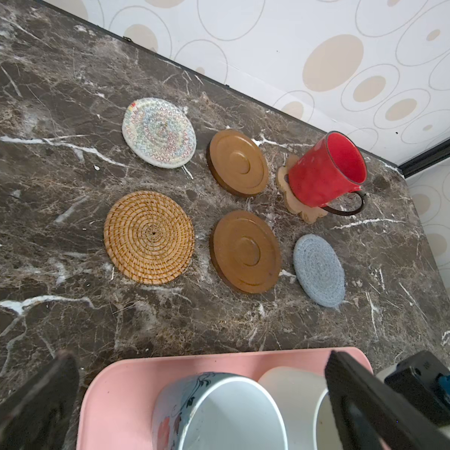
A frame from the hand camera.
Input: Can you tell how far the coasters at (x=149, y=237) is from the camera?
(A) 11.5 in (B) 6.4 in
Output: A
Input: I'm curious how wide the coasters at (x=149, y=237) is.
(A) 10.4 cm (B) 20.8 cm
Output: A
